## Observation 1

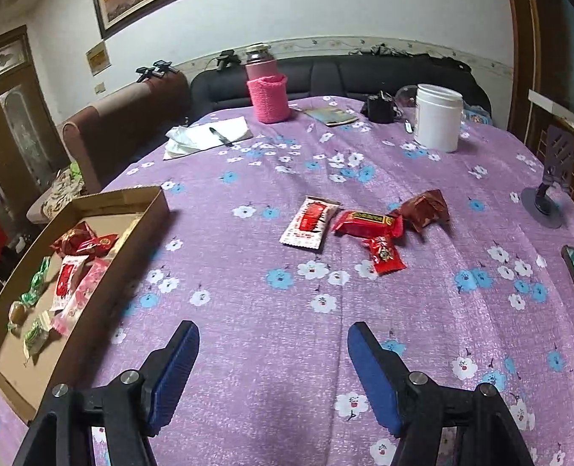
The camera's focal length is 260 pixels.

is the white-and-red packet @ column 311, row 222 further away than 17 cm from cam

Yes

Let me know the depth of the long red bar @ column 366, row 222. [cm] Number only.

23.6

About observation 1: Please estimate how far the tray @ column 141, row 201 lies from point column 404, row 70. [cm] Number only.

145.8

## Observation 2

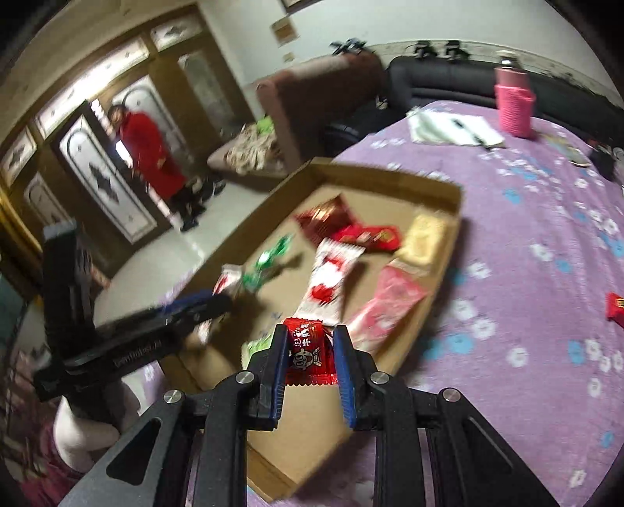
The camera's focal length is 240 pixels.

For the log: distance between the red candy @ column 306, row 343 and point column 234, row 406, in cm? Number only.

5.6

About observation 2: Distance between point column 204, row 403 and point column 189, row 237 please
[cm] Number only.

237.5

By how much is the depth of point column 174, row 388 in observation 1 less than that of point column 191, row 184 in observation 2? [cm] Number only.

251.9

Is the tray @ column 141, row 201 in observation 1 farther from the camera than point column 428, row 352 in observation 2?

Yes

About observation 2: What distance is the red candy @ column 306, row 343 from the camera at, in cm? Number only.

11.4

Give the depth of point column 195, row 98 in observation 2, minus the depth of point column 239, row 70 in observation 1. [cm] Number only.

77.8

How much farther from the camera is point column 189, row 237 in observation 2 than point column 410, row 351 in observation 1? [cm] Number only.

197.5

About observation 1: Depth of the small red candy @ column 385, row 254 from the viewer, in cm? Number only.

21.2

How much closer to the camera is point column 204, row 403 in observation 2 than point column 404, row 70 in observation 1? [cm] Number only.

105.9

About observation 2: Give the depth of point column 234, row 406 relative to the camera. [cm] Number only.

6.3

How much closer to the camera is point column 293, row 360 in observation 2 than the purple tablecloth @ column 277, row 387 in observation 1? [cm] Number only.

3.6

